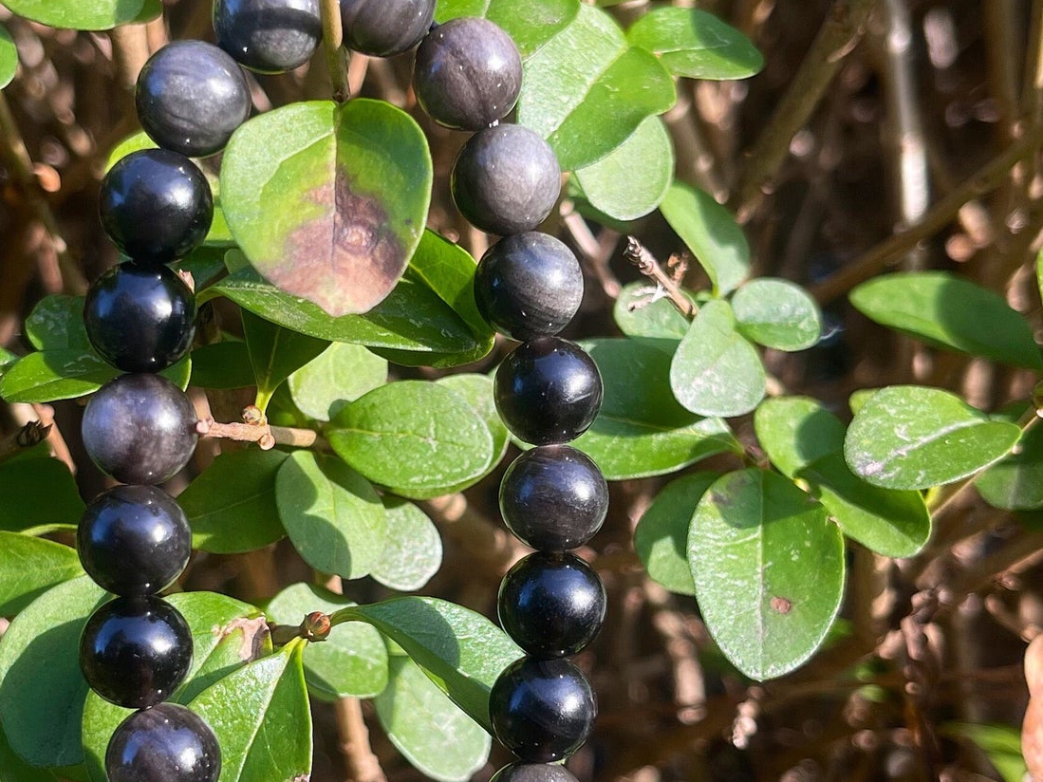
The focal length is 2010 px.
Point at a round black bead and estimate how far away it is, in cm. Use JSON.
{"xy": [163, 761], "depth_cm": 15.2}
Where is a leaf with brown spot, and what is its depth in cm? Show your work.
Pixel: (329, 198)
Opposite edges: (281, 108), (381, 300)
Apparent size = √((381 - 281)² + (300 - 108)²) = 216 px
Actual size ≈ 1.5 cm
Depth = focal length · actual size / apparent size = 2010 · 1.5 / 216 = 14.0 cm
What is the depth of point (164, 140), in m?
0.149
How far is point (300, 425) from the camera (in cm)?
17.8
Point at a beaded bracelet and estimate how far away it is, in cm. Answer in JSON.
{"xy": [161, 532], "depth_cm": 15.4}
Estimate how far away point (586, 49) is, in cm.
17.3
